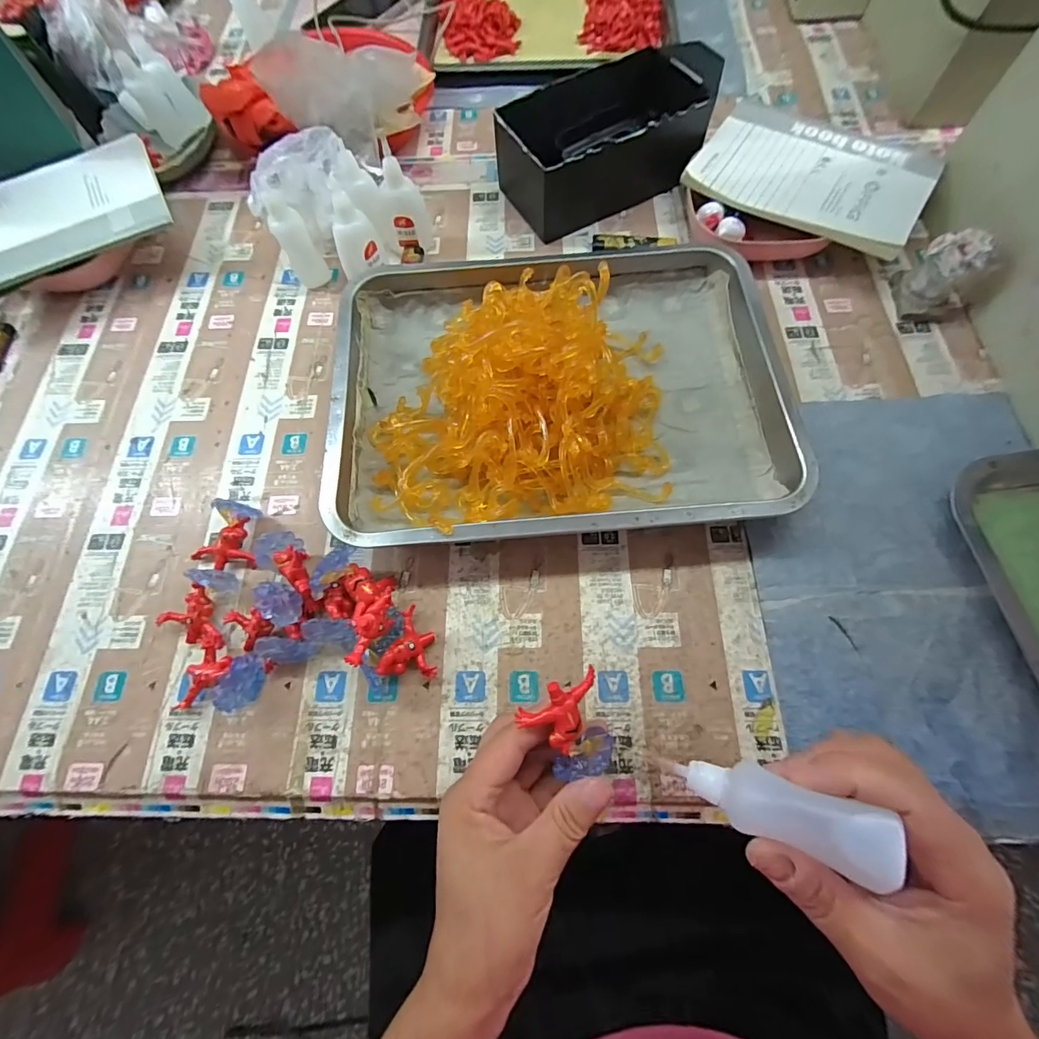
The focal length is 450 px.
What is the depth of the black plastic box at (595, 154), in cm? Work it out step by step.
Opposite edges: (497, 175), (722, 76)
Physical size ≈ 23.9 cm
Size in pixels = sqrt((722 - 497)^2 + (175 - 76)^2) = 246 px
Depth = focal length * physical size / size in pixels = 450 * 23.9 / 246 = 43.7 cm
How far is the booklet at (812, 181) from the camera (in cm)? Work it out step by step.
Opposite edges: (706, 141), (921, 213)
Physical size ≈ 20.9 cm
Size in pixels = sqrt((921 - 706)^2 + (213 - 141)^2) = 227 px
Depth = focal length * physical size / size in pixels = 450 * 20.9 / 227 = 41.4 cm
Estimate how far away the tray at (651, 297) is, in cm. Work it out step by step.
Opposite edges: (326, 427), (792, 388)
Physical size ≈ 35.6 cm
Size in pixels = sqrt((792 - 326)^2 + (427 - 388)^2) = 468 px
Depth = focal length * physical size / size in pixels = 450 * 35.6 / 468 = 34.2 cm
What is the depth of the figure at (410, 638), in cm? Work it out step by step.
Opposite edges: (412, 605), (379, 676)
Physical size ≈ 5.3 cm
Size in pixels = sqrt((412 - 379)^2 + (676 - 605)^2) = 78 px
Depth = focal length * physical size / size in pixels = 450 * 5.3 / 78 = 30.6 cm
